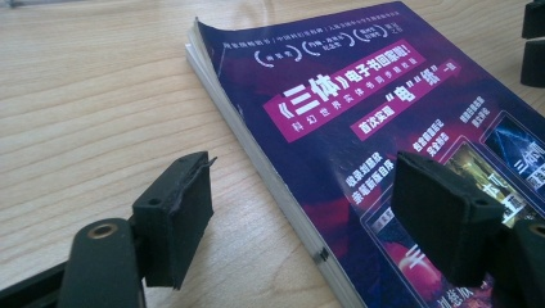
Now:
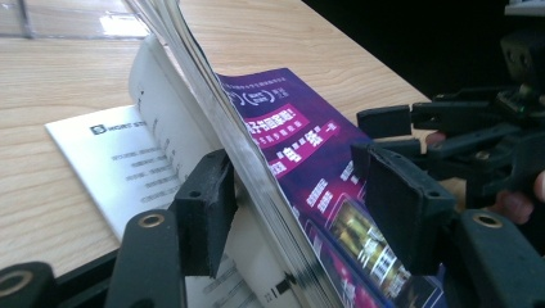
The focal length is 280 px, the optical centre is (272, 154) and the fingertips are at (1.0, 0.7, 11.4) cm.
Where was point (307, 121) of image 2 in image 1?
[423, 58]
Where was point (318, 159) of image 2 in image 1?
[434, 99]
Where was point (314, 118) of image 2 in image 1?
[430, 56]
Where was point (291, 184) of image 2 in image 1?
[395, 129]
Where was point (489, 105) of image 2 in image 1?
out of view
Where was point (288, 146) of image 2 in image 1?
[401, 85]
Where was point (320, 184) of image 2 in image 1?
[435, 124]
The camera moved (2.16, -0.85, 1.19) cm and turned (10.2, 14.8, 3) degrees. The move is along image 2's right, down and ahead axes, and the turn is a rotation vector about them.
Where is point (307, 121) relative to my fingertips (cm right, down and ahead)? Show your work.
Same point in image 1: (423, 58)
Lens distortion: small
Without the rotation = (423, 58) rotated by (-10.2, -14.8, -3) degrees = (332, 112)
Parallax in x = 332 - 307 = 25 px
Pixels from centre = 332 - 272 = 60 px
Depth = (focal length × move right - pixels from centre × move ahead) / parallax = (280 × 2.16 - 60 × 1.19) / 25 = (604.8 - 71.4) / 25 = 533.4 / 25 = 21.3 cm
Right of the camera = (x - centre x) × depth / focal length = (307 - 272) × 21.3 / 280 = 2.7 cm
Down from the camera = (y - centre y) × depth / focal length = (121 - 154) × 21.3 / 280 = -2.5 cm
Offset = (right, down, depth) - fingertips = (2.7, -2.5, 21.3) - (1.0, 0.7, 11.4) = (1.7, -3.2, 9.9) cm
Would closing now pinch that exact spot? no
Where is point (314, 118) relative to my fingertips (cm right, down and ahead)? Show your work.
Same point in image 1: (430, 56)
Lens distortion: small, but the shift is too small to rely on once the turn is undone
Estimated depth ≈ 21.3 cm
Right of the camera = (x - centre x) × depth / focal length = (314 - 272) × 21.3 / 280 = 3.2 cm
Down from the camera = (y - centre y) × depth / focal length = (118 - 154) × 21.3 / 280 = -2.7 cm
Offset = (right, down, depth) - fingertips = (3.2, -2.7, 21.3) - (1.0, 0.7, 11.4) = (2.2, -3.4, 9.9) cm
Would closing now pinch that exact spot? no
